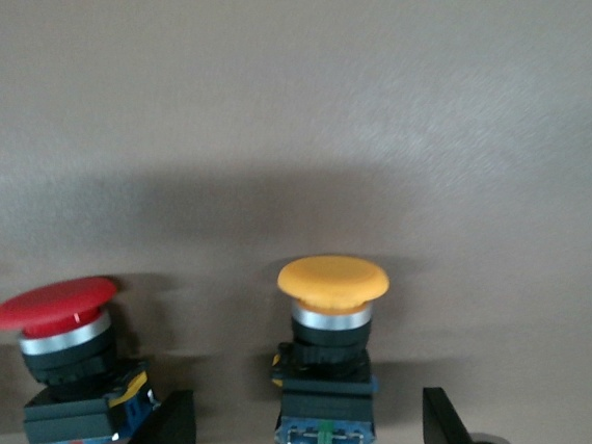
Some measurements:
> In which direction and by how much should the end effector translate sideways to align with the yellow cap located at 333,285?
That's 0.4in to the right.
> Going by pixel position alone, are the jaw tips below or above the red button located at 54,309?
In the 2D image, the jaw tips are below the red button located at 54,309.
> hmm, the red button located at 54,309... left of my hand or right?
Hmm, left.
